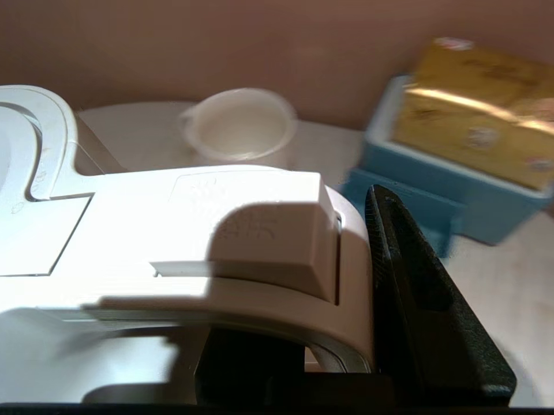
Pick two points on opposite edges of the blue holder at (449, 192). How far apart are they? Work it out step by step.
Real size ≈ 17.1 cm
Edges: (366, 130), (506, 235)
Size in the image = sqrt((506 - 366)^2 + (235 - 130)^2) = 175 px
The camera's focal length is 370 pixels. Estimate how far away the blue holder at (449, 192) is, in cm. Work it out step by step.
Distance from the camera = focal length * real size / size in the image = 370 * 17.1 / 175 = 36.2 cm
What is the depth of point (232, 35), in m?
0.40
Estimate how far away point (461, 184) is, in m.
0.33
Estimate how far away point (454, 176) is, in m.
0.32
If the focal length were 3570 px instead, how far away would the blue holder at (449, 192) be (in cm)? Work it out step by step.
Distance from the camera = focal length * real size / size in the image = 3570 * 17.1 / 175 = 348.8 cm
